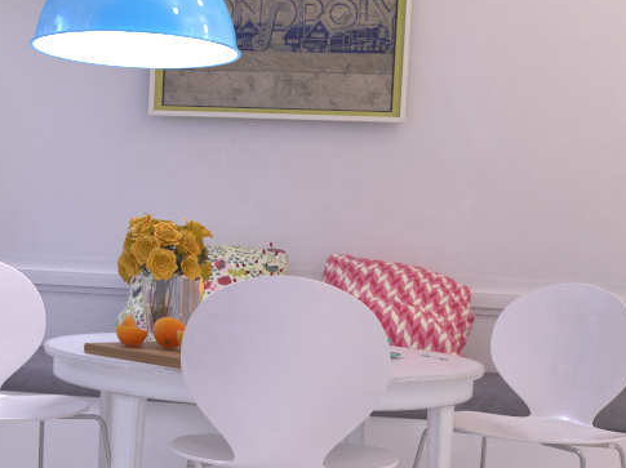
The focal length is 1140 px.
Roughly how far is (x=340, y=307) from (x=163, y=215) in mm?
2210

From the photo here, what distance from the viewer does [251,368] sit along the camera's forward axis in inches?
92.1

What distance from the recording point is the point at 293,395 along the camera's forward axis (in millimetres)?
2336

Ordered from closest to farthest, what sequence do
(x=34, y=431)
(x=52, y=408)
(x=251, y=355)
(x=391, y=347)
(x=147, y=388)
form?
(x=251, y=355) → (x=147, y=388) → (x=52, y=408) → (x=391, y=347) → (x=34, y=431)

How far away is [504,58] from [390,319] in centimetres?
114

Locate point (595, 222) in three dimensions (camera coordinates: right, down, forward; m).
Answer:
(1.03, -0.04, 4.38)

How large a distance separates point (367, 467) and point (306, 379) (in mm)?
263

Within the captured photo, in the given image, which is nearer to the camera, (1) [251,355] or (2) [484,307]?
(1) [251,355]

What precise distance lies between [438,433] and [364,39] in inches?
81.0

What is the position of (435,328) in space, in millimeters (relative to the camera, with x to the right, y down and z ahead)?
(410, 320, 3933)

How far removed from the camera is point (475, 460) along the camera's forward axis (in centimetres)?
364

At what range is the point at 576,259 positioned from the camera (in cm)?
438

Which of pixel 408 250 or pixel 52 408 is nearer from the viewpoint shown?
pixel 52 408

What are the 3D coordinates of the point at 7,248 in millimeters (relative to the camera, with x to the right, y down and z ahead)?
(-1217, 54, 4466)

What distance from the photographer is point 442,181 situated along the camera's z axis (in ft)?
14.5

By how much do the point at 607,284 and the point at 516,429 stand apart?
1287mm

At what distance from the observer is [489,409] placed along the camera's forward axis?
11.9 ft

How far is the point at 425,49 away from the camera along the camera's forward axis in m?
4.42

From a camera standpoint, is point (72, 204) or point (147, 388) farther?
point (72, 204)

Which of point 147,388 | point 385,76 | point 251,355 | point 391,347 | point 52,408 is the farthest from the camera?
point 385,76

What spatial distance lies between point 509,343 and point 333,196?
46.5 inches

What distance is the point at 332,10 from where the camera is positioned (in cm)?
437

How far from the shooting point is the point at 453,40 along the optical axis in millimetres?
4416
